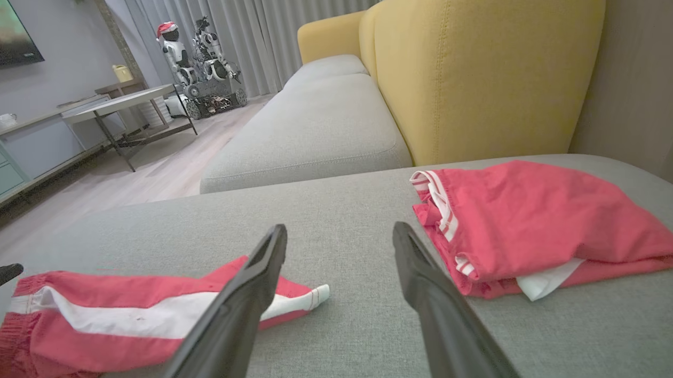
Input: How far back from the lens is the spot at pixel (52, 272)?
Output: 24 centimetres
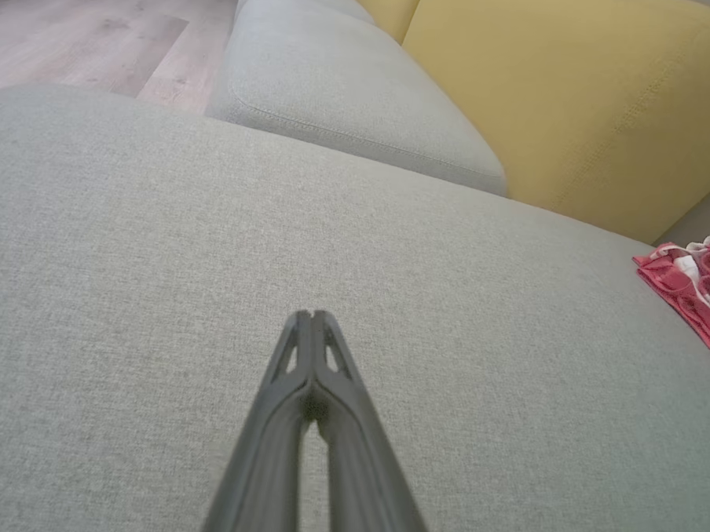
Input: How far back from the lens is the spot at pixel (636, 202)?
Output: 75 centimetres
